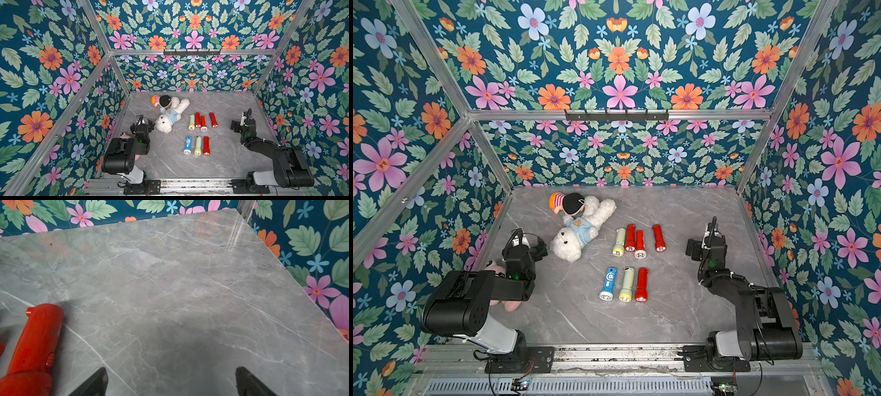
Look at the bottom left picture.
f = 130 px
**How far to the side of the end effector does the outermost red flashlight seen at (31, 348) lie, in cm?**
16 centimetres to the left.

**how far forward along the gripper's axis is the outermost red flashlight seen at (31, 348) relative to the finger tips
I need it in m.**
0.05 metres.

